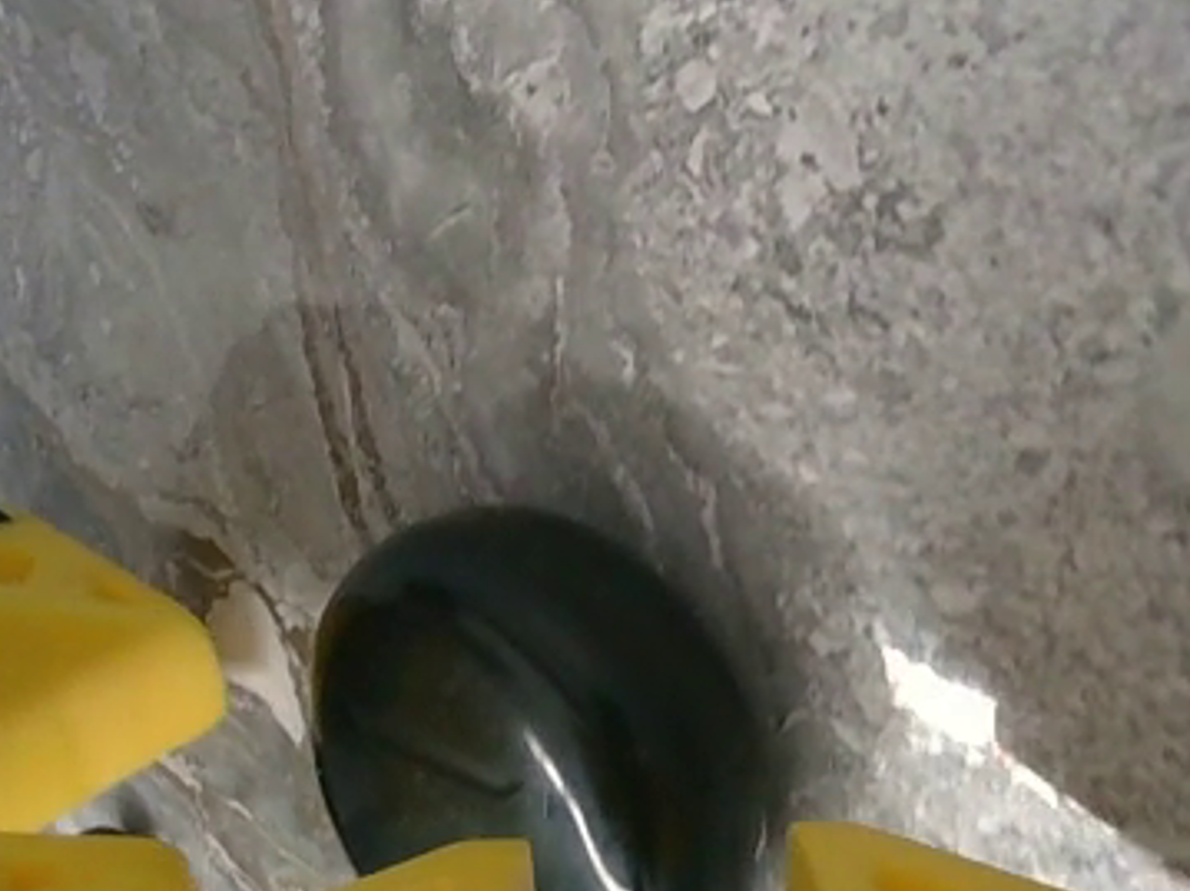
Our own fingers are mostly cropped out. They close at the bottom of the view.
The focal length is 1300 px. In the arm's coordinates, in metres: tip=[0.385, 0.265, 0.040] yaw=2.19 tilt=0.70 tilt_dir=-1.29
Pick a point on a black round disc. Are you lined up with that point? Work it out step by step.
Black round disc: at (518, 687)
Spot straight below the gripper: (772, 802)
Error right in the picture ≈ -0.018 m
Error up in the picture ≈ 0.009 m
Picture right, in the arm's axes = (cos(yaw), sin(yaw)) = (cos(2.19), sin(2.19)) = (-0.580, 0.814)
Picture up, in the arm's axes = (-sin(yaw), cos(yaw)) = (-0.814, -0.580)
Move = error right · picture right + error up · picture up = -0.018 · (-0.580, 0.814) + 0.009 · (-0.814, -0.580) = (0.003, -0.020) m
Goal = tip + move = (0.385, 0.265) + (0.003, -0.020) = (0.388, 0.245) m
Distance to move = √(0.003² + (-0.020)²) = 0.02022 m
Lined up (within 0.02 m)? 0.02022 ≥ 0.02, so no
